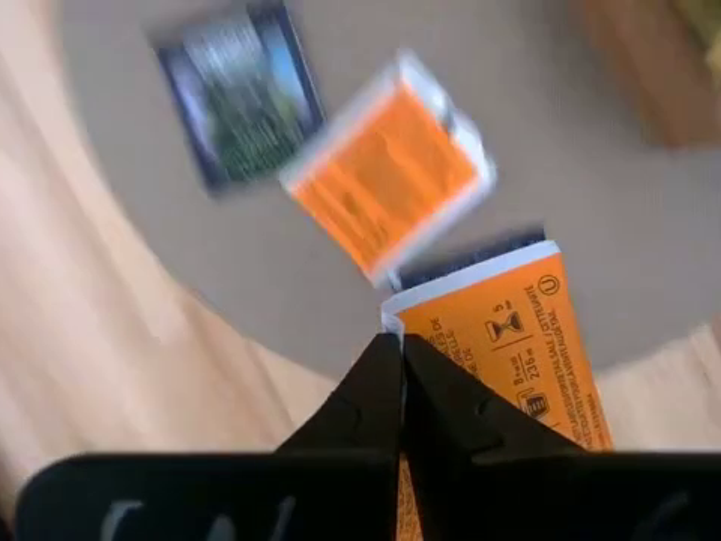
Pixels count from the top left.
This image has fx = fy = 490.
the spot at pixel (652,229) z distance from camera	22.3 centimeters
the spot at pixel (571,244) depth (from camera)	22.7 centimeters
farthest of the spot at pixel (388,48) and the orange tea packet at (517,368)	the spot at pixel (388,48)
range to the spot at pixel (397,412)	7.0 centimeters
